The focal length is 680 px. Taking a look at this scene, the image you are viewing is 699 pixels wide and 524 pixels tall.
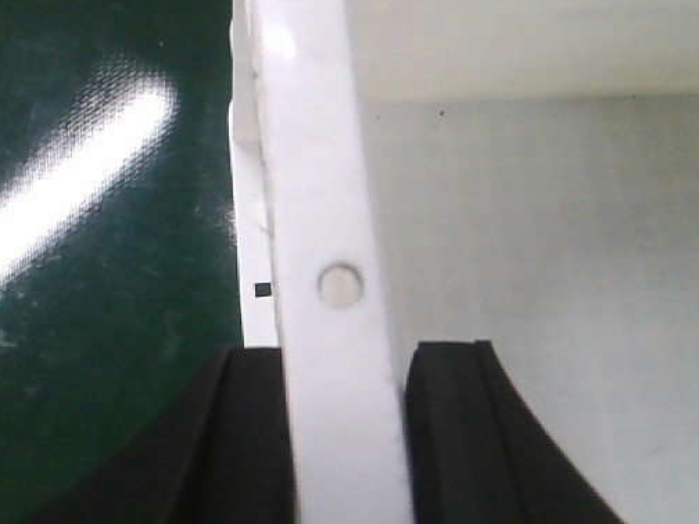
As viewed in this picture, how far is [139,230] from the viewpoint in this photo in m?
0.413

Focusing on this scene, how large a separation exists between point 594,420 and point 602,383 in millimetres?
17

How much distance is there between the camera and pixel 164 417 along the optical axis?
3.53 inches

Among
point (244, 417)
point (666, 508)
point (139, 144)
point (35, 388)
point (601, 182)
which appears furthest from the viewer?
point (139, 144)

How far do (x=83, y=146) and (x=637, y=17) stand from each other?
1.060 ft

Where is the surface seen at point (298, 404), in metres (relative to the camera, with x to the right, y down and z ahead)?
(-0.007, 0.019, 0.092)

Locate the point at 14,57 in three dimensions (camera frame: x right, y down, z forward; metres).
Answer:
(-0.216, -0.132, 0.439)

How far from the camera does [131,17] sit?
18.12 inches

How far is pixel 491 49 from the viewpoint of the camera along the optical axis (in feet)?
0.901

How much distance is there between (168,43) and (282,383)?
41.2cm

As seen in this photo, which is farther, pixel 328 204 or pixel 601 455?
pixel 601 455

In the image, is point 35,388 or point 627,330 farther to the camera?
point 35,388

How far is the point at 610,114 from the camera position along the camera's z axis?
343 millimetres

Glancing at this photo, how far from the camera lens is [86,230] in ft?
1.342

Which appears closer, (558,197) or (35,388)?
(558,197)

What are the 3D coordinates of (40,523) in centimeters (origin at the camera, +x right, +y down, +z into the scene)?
(-3.0, 2.5, 7.0)

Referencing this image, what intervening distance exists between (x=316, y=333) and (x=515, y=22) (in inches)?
7.64

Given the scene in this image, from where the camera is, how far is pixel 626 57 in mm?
299

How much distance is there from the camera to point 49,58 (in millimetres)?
442

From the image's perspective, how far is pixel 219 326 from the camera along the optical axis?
0.402 m

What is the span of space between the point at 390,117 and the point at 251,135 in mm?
73

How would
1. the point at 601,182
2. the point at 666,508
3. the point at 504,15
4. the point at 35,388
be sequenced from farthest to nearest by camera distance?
the point at 35,388
the point at 601,182
the point at 666,508
the point at 504,15
